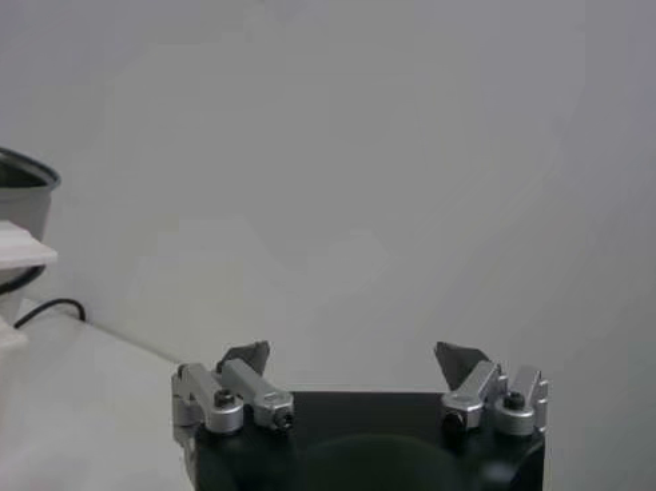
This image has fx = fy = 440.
What's the camera's distance to the spot at (293,242)?
[A] 0.524 meters
[B] 0.315 meters
A
What is the distance between the camera and the spot at (166,336)?
[A] 0.132 meters
[B] 0.575 meters
[C] 0.276 meters
[D] 1.200 meters
B
The spot at (63,239) from the spot at (23,83), distance?
[A] 0.036 meters
[B] 0.224 meters
[C] 0.121 meters
[D] 0.066 meters
B
If I'm looking through this camera, how far away is the spot at (23,83)?
[A] 0.321 meters
[B] 0.607 meters
B
Can you tell me which is farther away, the spot at (474,464) or the spot at (63,239)?
[A] the spot at (63,239)
[B] the spot at (474,464)
A
